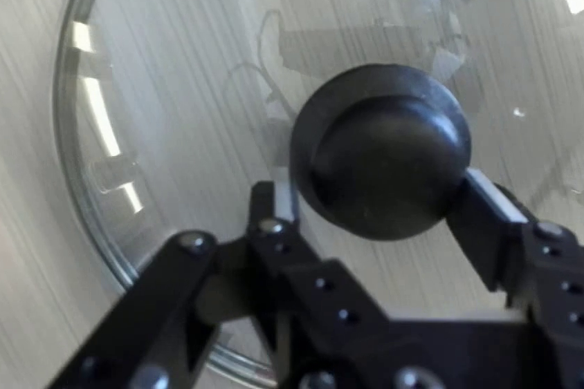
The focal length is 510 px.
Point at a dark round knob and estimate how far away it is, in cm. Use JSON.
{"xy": [380, 142], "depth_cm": 15.2}
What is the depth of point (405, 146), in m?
0.152
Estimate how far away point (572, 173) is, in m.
0.202
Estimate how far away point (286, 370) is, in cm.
10.6
